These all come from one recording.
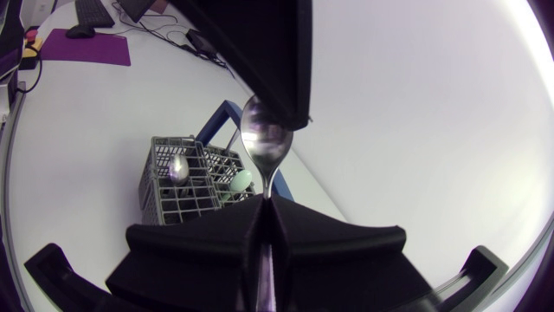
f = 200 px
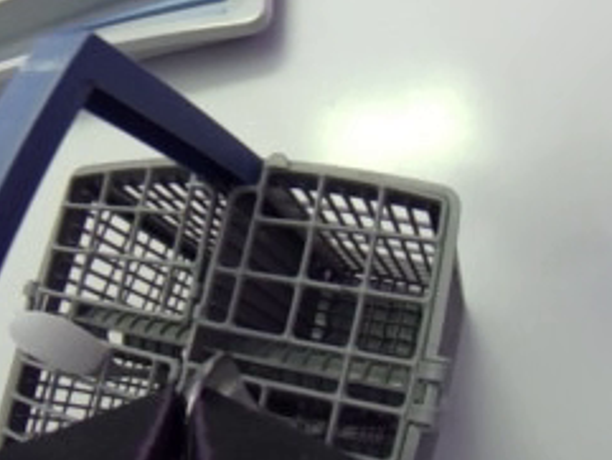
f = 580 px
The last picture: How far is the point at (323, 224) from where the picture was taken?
177 mm
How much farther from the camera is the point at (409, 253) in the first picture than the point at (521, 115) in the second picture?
258 mm
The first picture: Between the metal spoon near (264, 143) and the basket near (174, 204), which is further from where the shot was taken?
the basket
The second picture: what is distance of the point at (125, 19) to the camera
415 mm
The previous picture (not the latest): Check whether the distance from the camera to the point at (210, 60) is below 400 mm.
no
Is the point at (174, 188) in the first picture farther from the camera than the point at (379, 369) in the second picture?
yes
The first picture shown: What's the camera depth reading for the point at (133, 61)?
490 mm
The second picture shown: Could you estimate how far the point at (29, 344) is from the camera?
168 mm
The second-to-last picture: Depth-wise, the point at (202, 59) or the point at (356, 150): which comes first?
the point at (356, 150)
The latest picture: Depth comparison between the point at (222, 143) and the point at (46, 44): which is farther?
the point at (222, 143)
